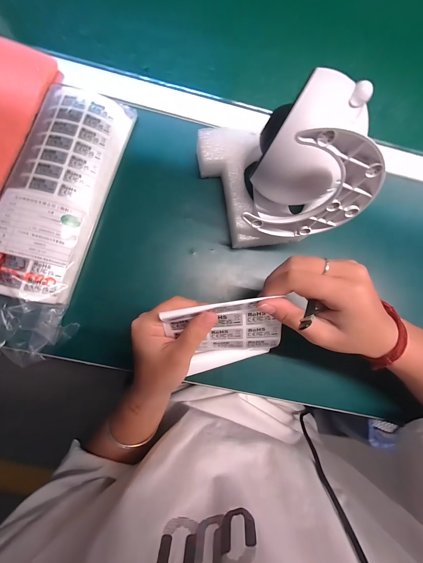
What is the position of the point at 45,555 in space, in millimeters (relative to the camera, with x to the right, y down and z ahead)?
(-122, 201, 162)

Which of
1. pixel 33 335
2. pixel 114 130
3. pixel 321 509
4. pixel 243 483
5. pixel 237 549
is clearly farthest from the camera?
pixel 114 130

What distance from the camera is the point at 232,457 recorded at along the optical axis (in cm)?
23.3

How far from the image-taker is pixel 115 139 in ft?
0.938

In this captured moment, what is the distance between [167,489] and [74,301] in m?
0.221

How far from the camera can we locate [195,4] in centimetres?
91.4

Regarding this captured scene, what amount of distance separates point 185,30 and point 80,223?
49.47 inches

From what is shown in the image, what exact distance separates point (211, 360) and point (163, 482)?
0.116 meters

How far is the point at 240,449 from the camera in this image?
24.2cm

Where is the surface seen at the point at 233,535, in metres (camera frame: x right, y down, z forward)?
(0.017, 0.193, 0.167)

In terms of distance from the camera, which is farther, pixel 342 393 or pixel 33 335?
pixel 342 393

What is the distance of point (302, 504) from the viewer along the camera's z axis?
0.624 ft

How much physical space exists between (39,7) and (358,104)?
120.4 cm

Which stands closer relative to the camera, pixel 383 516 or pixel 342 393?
pixel 383 516

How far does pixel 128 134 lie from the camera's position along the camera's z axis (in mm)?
299

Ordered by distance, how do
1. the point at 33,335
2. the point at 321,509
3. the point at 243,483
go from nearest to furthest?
the point at 321,509 → the point at 243,483 → the point at 33,335

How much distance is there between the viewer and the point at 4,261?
9.55 inches

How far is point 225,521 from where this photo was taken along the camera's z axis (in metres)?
0.178

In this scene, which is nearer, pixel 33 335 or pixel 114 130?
pixel 33 335

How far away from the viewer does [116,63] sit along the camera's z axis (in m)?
0.987

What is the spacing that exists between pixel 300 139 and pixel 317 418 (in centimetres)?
106.3

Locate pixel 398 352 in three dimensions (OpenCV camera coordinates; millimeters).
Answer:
(155, 59, 184)

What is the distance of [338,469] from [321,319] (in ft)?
0.672
